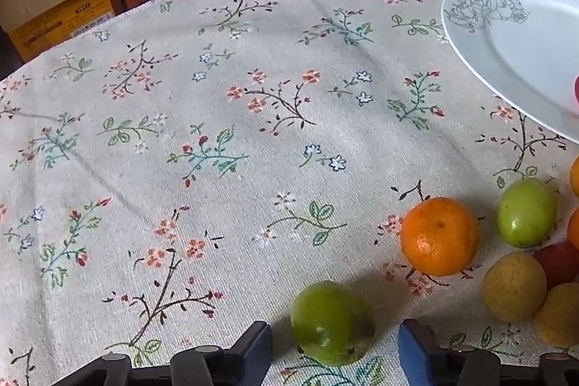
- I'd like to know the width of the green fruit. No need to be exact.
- 31 mm
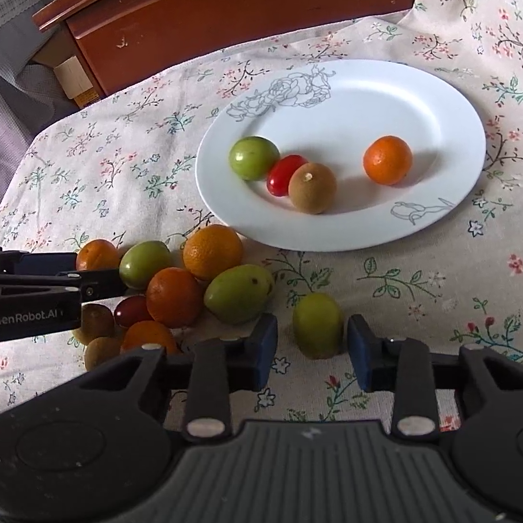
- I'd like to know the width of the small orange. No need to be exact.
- 30 mm
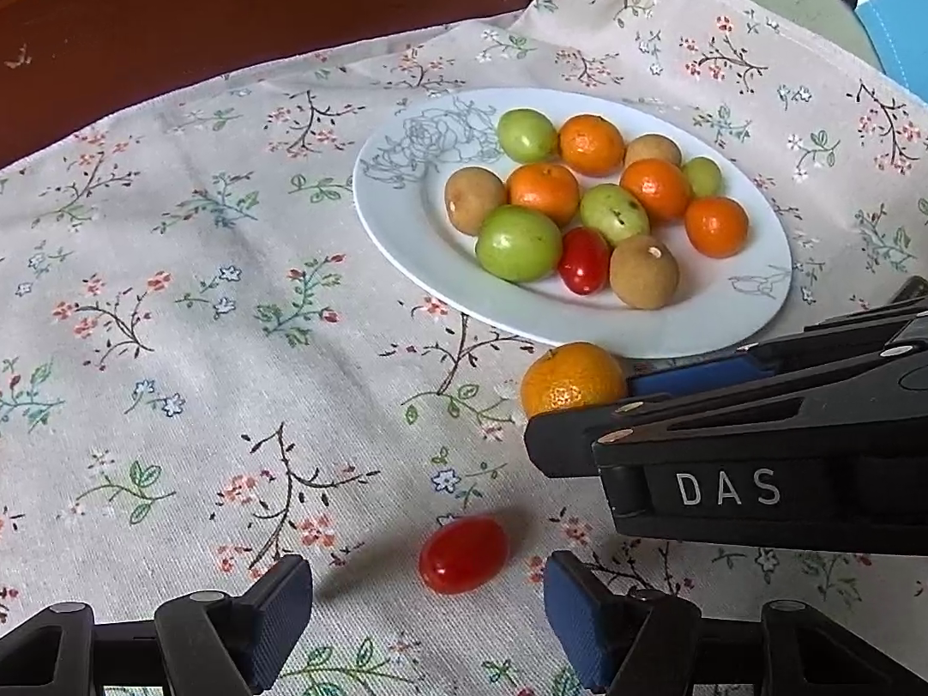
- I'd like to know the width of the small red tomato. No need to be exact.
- 27 mm
